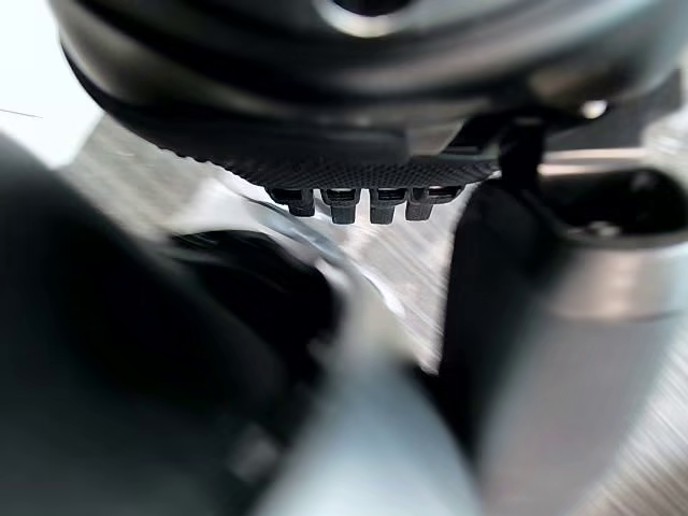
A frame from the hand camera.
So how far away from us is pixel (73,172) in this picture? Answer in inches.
~25 inches.
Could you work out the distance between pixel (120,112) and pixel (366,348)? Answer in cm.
~8 centimeters.
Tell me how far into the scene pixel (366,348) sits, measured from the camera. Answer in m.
~0.10 meters.
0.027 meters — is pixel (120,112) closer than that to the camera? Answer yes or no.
No.
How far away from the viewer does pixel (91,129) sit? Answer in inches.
~24 inches.
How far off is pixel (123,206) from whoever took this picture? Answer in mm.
~662 millimeters.
